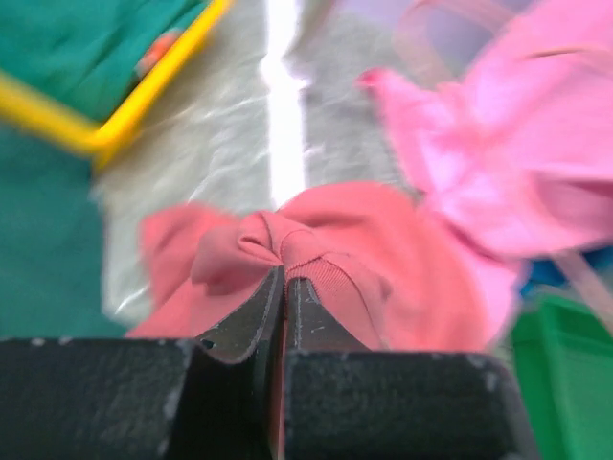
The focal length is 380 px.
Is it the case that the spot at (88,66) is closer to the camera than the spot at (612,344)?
Yep.
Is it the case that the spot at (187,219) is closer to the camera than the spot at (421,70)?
Yep.
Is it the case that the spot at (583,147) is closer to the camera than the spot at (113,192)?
Nope.
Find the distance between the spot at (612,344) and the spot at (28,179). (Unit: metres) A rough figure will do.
0.68 m.
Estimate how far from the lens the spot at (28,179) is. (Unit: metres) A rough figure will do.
0.28 m.
